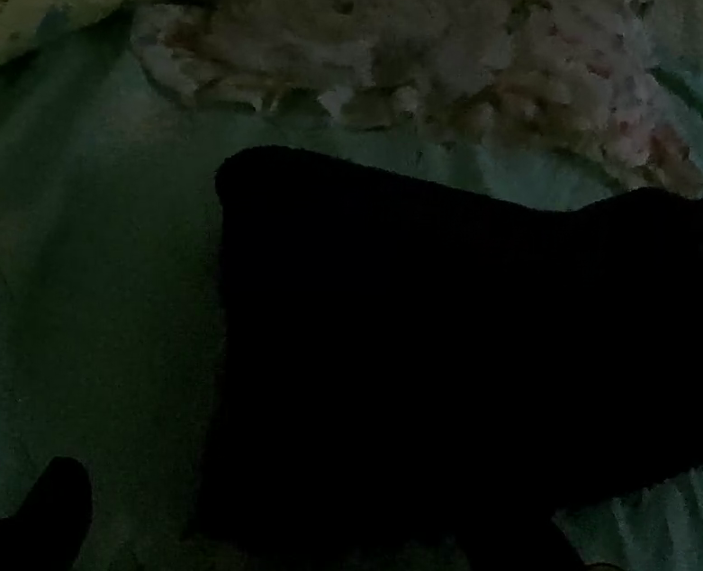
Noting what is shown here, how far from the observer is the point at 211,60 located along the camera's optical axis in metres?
0.369

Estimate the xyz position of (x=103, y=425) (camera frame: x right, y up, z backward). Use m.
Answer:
(-0.089, -0.050, -0.181)

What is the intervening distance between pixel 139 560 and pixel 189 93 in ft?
0.978

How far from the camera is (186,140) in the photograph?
317 millimetres

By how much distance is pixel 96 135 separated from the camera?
0.961ft

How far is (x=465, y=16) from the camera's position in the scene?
374 millimetres

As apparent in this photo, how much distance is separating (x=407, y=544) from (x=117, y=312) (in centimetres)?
14.8

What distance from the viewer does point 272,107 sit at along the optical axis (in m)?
0.356

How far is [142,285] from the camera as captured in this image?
0.759 ft

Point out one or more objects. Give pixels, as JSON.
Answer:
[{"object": "black pants", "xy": [454, 342]}]

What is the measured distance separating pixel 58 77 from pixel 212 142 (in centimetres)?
12.7

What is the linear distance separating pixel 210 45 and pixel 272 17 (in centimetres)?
5.0

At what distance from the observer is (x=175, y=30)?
367 millimetres

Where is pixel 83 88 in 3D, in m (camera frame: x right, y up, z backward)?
(-0.170, 0.132, -0.316)

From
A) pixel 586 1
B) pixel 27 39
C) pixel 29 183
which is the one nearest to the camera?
pixel 29 183

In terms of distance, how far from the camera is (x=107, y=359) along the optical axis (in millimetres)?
200

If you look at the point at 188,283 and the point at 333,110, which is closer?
the point at 188,283

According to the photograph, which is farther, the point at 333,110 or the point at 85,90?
the point at 333,110
